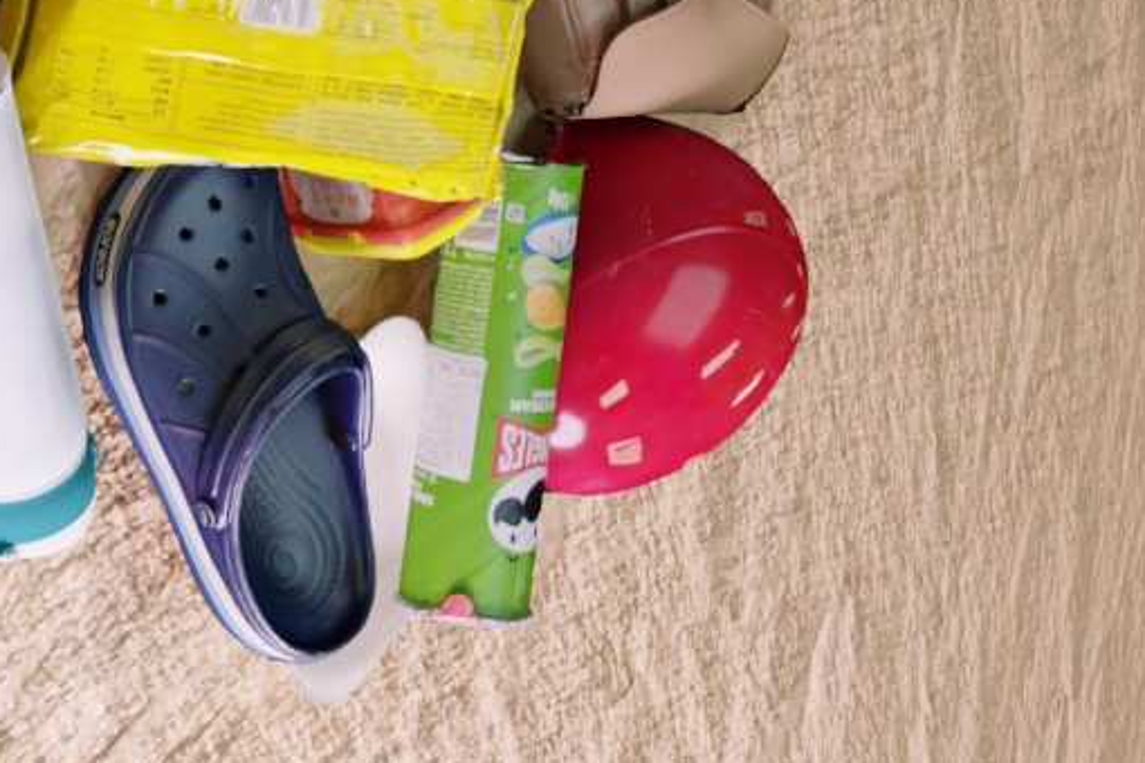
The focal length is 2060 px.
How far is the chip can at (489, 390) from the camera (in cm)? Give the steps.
Edges: (516, 159), (462, 619)
Real span across the line of sight ≈ 23.4 cm
Span in pixels = √((516 − 462)² + (619 − 159)²) = 463 px
Depth = focal length × real span / span in pixels = 2060 × 23.4 / 463 = 104.1 cm
